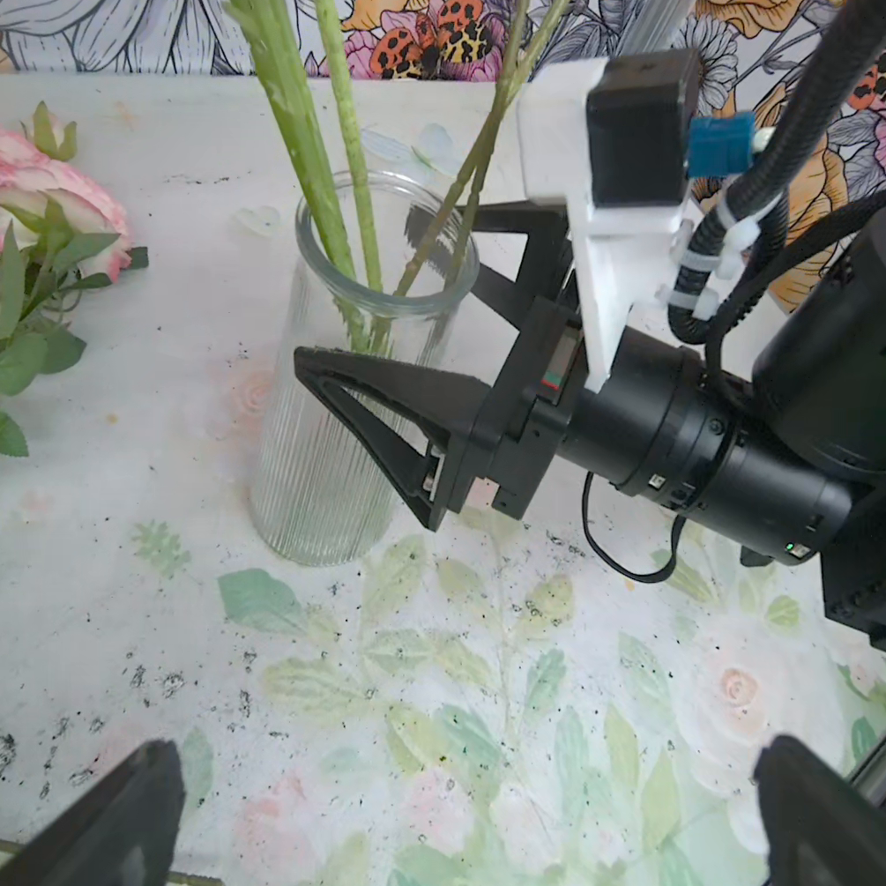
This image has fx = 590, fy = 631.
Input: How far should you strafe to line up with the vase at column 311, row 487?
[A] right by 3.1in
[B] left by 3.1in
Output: [B] left by 3.1in
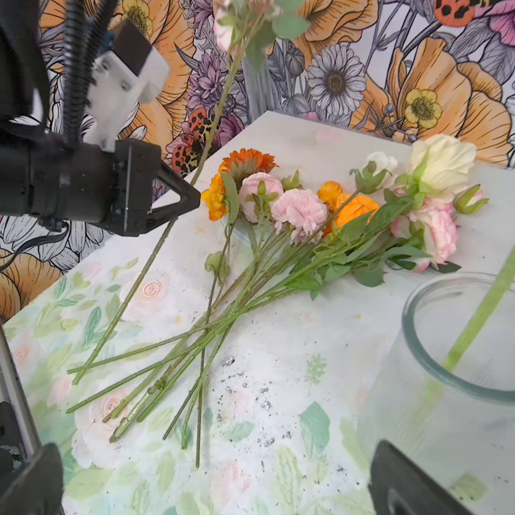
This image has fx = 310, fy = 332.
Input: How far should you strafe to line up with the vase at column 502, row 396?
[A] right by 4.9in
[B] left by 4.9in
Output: [A] right by 4.9in
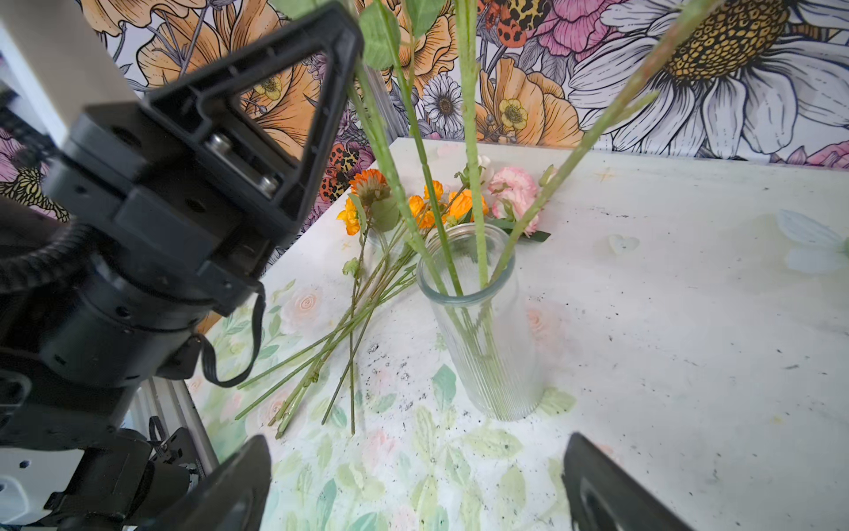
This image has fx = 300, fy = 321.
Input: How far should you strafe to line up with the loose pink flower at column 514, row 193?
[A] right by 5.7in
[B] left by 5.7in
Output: [A] right by 5.7in
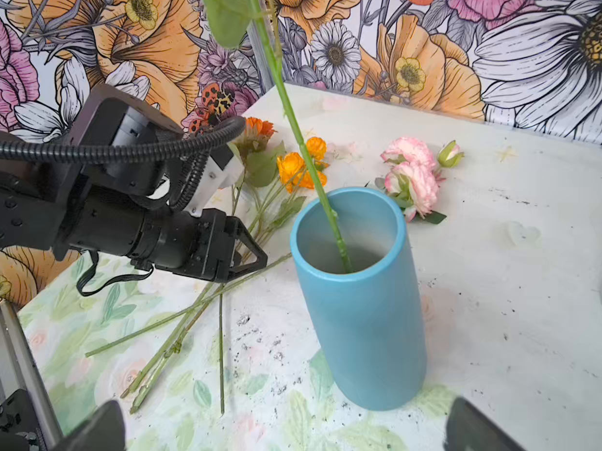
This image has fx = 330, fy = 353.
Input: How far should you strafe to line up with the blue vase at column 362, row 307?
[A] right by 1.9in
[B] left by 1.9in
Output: [A] right by 1.9in
